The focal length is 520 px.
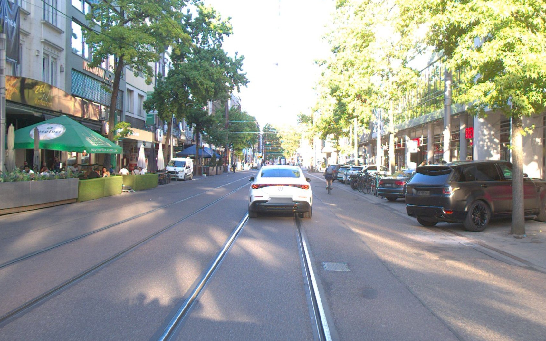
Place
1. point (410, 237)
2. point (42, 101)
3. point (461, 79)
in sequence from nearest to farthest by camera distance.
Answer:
point (410, 237) < point (461, 79) < point (42, 101)

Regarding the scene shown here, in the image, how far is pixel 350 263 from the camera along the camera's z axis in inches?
328

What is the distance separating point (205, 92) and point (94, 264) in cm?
3088

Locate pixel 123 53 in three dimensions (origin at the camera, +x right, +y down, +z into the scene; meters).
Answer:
(-7.00, -5.25, 24.62)

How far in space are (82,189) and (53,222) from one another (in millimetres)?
7886

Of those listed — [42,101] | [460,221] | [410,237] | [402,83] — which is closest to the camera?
[410,237]

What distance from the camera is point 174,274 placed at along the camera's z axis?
7298 mm

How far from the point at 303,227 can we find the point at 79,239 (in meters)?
5.35

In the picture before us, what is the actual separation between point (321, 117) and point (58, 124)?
3599 centimetres

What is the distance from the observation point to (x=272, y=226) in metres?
12.9

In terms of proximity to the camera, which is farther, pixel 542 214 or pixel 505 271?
pixel 542 214

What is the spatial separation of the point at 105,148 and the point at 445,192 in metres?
15.8

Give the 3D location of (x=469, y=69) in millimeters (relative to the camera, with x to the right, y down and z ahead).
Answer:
(4931, -2423, 12854)

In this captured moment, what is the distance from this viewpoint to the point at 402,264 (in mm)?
8360

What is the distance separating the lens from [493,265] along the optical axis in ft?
28.0

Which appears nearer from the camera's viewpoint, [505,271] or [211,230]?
[505,271]

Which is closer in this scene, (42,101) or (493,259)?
(493,259)

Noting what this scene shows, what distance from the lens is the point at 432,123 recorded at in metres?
34.2

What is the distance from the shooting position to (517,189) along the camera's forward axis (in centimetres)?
1246

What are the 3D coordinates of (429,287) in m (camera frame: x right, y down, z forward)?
(2.03, 1.45, 6.71)

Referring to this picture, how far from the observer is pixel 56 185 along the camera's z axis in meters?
18.9

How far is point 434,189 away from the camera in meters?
13.2

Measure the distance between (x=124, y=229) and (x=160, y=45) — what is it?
692 inches
